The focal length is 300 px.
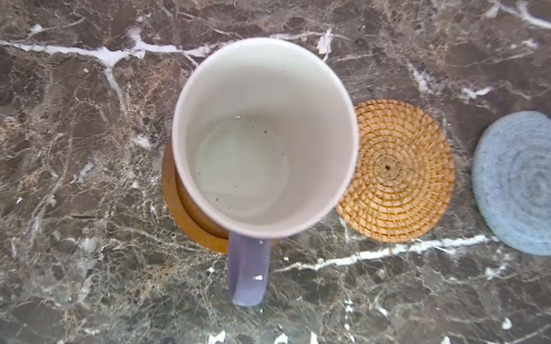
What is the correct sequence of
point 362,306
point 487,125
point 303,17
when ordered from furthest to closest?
point 487,125
point 303,17
point 362,306

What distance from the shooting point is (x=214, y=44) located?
0.793ft

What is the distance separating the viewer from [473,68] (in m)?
0.295

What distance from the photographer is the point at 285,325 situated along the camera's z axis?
223 mm

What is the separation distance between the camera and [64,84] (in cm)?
20.7

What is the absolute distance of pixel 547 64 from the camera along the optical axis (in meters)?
0.313

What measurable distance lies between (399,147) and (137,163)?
204 millimetres

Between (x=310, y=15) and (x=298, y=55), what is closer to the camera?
(x=298, y=55)

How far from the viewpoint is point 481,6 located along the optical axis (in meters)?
0.307

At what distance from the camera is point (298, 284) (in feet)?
0.754

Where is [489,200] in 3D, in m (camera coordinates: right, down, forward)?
(0.163, 0.022, 0.271)

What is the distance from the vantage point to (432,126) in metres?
0.273

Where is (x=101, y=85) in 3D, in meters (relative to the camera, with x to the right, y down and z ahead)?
(-0.133, -0.062, 0.214)

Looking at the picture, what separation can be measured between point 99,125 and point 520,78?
35.1 cm

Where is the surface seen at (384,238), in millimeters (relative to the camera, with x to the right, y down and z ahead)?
(80, 48, 247)

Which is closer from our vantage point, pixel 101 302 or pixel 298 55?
pixel 298 55

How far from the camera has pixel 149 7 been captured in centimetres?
23.3

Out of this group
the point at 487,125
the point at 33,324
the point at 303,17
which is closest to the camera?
the point at 33,324

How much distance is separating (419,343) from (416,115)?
0.166 meters

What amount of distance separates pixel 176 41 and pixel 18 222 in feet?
0.568

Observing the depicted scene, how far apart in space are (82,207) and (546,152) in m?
0.369

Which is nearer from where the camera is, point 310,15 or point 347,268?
point 347,268

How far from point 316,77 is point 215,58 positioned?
1.95 inches
